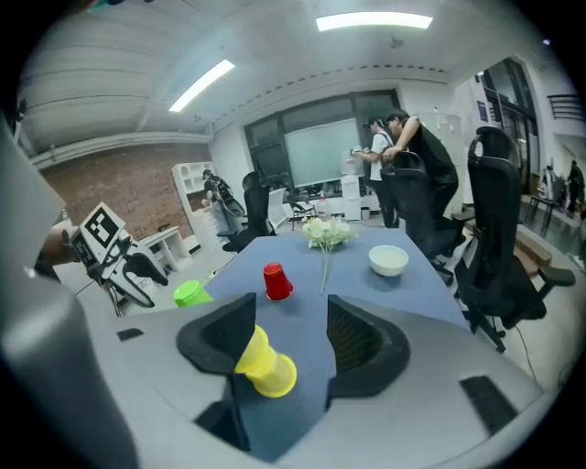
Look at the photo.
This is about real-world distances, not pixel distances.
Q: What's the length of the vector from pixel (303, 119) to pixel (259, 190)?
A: approx. 2.52 metres
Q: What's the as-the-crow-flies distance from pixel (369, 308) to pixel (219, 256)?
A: approx. 2.70 metres
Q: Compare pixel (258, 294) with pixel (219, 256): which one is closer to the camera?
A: pixel (258, 294)
